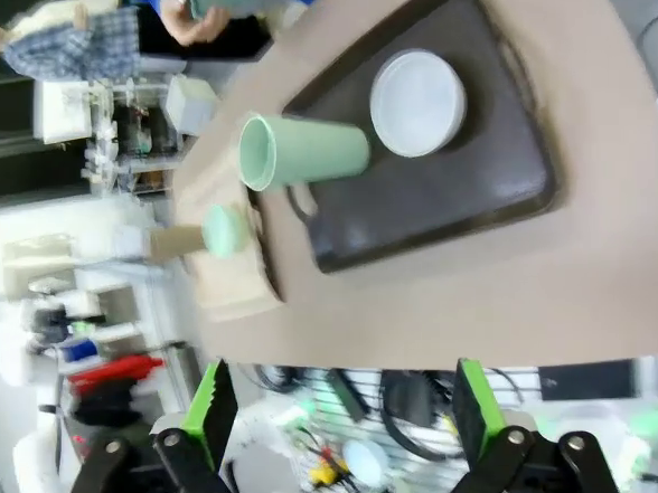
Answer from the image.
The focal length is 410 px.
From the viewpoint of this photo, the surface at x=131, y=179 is 132.1 inches away.
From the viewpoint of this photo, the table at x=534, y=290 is 15.4 inches away.
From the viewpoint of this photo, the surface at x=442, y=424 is 27.3 inches away.
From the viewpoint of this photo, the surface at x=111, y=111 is 114.1 inches away.
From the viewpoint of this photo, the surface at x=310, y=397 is 39.8 inches away.
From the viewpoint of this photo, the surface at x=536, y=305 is 15.4 inches away.
